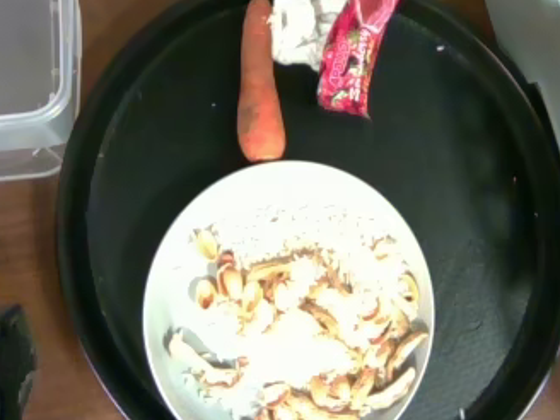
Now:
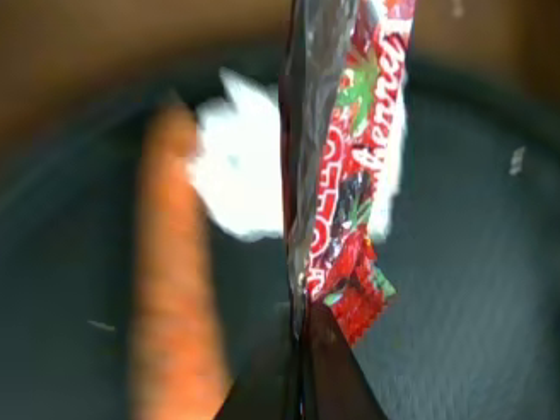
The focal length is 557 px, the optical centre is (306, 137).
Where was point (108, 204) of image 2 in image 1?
[219, 41]
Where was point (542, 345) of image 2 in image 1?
[454, 146]
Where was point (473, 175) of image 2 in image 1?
[418, 51]
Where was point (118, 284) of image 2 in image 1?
[223, 84]
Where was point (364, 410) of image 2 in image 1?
on the gripper
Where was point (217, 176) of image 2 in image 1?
[283, 26]
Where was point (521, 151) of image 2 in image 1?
[445, 40]
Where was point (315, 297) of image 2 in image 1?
on the gripper
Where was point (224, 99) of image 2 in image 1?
out of view
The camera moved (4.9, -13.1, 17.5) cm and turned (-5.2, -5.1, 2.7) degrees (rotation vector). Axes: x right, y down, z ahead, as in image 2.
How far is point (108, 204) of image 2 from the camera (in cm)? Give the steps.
Match in image 1: (219, 41)
Lens distortion: small
Corrected for the turn = (219, 41) rotated by (5.2, 5.1, -2.7) degrees = (262, -8)
Parallax in y = -8 − 204 = -212 px
Pixels from centre = -8 − 137 = -145 px
Depth = (focal length × move down − pixels from centre × move ahead) ÷ parallax = (557 × (-13.1) − (-145) × 17.5) ÷ (-212) = (-7296.7 − (-2537.5)) ÷ (-212) = -4759.2 ÷ (-212) = 22.4 cm
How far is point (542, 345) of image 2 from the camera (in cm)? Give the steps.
Match in image 1: (454, 146)
Lens distortion: small
Corrected for the turn = (454, 146) rotated by (5.2, 5.1, -2.7) degrees = (508, 86)
Parallax in y = 86 − 345 = -259 px
Pixels from centre = 86 − 137 = -51 px
Depth = (focal length × move down − pixels from centre × move ahead) ÷ parallax = (557 × (-13.1) − (-51) × 17.5) ÷ (-259) = (-7296.7 − (-892.5)) ÷ (-259) = -6404.2 ÷ (-259) = 24.7 cm
